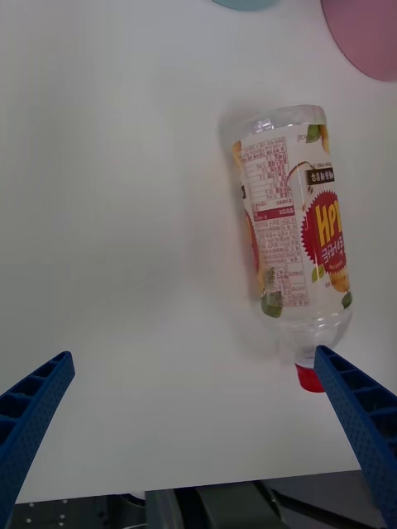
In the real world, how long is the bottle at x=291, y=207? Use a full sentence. Measured along its longest side, the bottle at x=291, y=207 is about 8in.
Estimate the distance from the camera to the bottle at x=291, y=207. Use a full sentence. The range from the camera to the bottle at x=291, y=207 is 9in.
